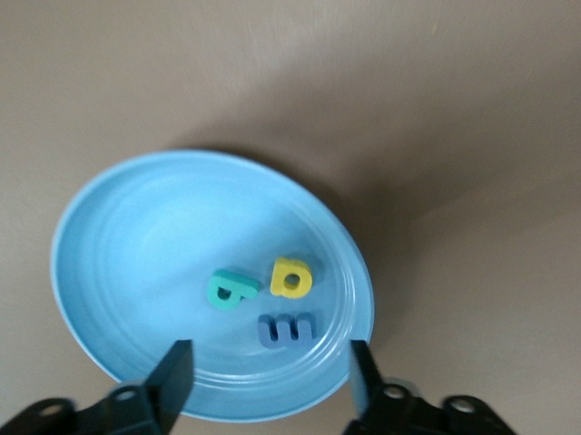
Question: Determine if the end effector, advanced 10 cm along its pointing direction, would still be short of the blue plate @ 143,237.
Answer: No.

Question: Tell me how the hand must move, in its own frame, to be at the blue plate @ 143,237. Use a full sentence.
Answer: The hand-frame displacement from the fingertips to the blue plate @ 143,237 is 84 mm to the left, 47 mm up and 61 mm forward.

